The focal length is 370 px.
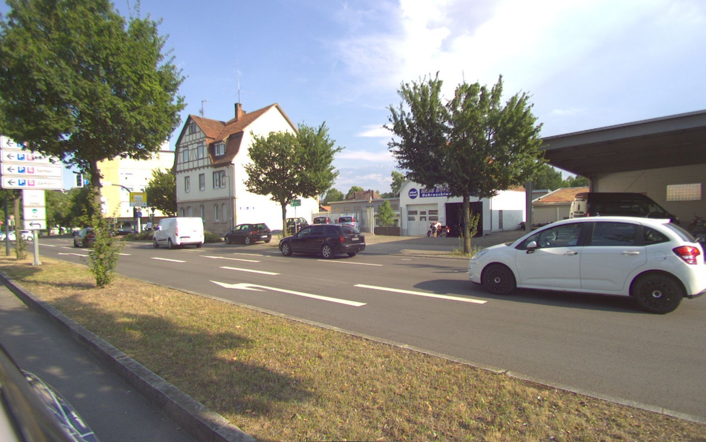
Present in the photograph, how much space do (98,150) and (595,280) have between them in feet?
30.4

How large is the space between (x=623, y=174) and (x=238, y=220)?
108ft

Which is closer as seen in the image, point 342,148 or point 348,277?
point 348,277

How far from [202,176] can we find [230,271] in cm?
2693

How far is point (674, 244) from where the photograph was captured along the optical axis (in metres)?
5.53

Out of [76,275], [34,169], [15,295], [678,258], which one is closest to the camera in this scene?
[678,258]

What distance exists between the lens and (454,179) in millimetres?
15037

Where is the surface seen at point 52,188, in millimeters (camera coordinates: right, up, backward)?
(-10705, 1110, -13330)

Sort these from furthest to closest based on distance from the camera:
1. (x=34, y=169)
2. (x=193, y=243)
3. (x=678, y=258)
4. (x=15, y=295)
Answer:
(x=193, y=243) → (x=34, y=169) → (x=15, y=295) → (x=678, y=258)

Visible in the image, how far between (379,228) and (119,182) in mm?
46131

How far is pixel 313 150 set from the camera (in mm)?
22271

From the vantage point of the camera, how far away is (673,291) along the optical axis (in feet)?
18.3

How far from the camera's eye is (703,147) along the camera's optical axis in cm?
1883

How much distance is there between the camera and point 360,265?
502 inches

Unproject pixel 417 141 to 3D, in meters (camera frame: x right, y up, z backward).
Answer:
(3.07, 3.36, -16.15)

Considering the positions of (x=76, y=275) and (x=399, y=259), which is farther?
(x=399, y=259)

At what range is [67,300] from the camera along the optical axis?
6730 millimetres

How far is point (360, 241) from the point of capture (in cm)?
1397

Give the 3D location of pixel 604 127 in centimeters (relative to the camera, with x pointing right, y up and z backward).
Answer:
(1033, 359, -1476)

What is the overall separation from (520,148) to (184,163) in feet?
110

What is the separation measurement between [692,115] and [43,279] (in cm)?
2134

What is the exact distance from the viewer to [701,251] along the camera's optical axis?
17.7 ft

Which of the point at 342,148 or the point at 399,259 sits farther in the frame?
the point at 342,148
